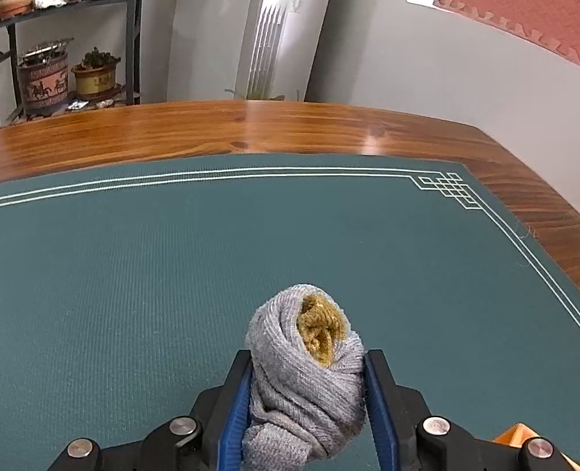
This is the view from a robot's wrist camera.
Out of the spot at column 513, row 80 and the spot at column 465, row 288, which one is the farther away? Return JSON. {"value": "spot at column 513, row 80"}
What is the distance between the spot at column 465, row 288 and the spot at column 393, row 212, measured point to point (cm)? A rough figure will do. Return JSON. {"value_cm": 10}
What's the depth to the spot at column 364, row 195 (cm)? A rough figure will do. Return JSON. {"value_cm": 32}
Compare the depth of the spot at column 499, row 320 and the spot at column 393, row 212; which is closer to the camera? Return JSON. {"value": "spot at column 499, row 320"}
